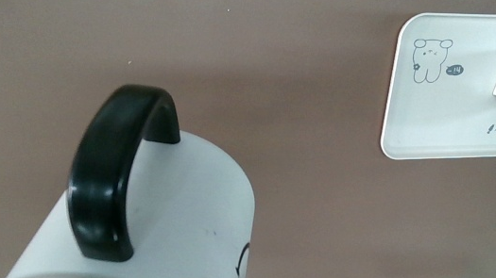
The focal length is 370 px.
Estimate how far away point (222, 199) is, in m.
0.151
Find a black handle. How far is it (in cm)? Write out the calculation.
Position in the image: (137, 111)
Edges: (83, 254), (152, 87)
Size in pixels = √((152 − 83)² + (254 − 87)²) = 181 px
Physical size ≈ 5.6 cm
Depth = focal length × physical size / size in pixels = 370 × 5.6 / 181 = 11.4 cm
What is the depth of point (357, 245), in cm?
66.6
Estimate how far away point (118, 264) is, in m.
0.113
